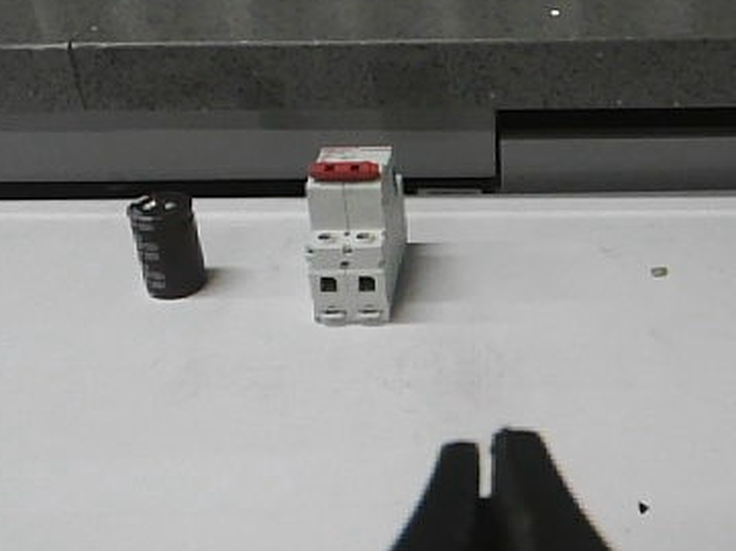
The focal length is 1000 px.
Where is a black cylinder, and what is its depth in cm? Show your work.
Pixel: (162, 223)
Endpoints: (156, 195), (178, 296)
Size in the image = sqrt((178 - 156)**2 + (296 - 195)**2) = 103 px
Actual size ~ 5.1 cm
Depth = focal length * actual size / size in the image = 1000 * 5.1 / 103 = 49.5 cm
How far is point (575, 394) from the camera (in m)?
0.421
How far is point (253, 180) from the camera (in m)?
0.598
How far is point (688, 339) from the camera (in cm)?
45.4
